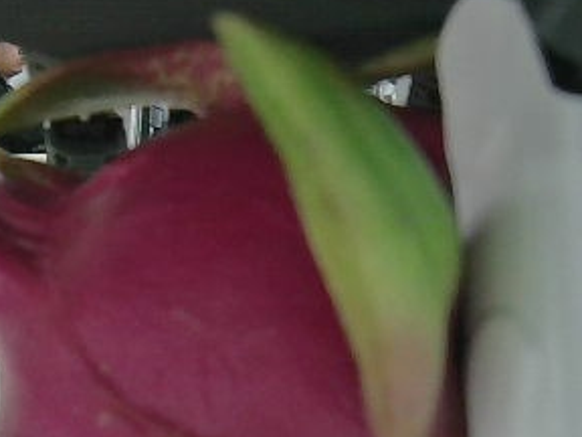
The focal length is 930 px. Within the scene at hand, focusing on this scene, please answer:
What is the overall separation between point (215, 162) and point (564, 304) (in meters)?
0.040

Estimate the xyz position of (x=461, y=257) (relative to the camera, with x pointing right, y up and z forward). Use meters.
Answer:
(0.014, -0.003, 0.082)

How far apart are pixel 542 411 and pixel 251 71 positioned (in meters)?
0.039

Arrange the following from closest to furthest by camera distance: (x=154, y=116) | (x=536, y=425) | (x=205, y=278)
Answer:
(x=536, y=425) → (x=205, y=278) → (x=154, y=116)

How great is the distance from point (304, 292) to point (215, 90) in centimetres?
2.5

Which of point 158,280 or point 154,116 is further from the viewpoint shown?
point 154,116

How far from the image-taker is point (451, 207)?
85 mm

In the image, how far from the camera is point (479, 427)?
0.076 meters

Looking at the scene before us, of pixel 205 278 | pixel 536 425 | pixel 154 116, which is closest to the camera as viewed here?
pixel 536 425

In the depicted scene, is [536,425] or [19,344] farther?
[19,344]

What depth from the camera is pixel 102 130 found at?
0.136 m

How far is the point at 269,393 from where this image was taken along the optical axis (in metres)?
0.091

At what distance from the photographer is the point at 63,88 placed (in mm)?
105

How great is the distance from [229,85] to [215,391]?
0.104ft

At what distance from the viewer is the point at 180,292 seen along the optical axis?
92mm

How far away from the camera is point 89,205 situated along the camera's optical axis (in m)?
0.100

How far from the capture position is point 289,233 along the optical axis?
0.300ft

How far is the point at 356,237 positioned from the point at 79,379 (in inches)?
1.39

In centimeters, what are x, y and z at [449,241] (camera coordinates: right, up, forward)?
(1.3, -0.2, 8.1)

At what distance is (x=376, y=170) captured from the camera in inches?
3.23

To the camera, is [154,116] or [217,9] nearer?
[217,9]

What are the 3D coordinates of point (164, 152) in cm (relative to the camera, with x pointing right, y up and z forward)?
(-1.3, 0.7, 9.9)
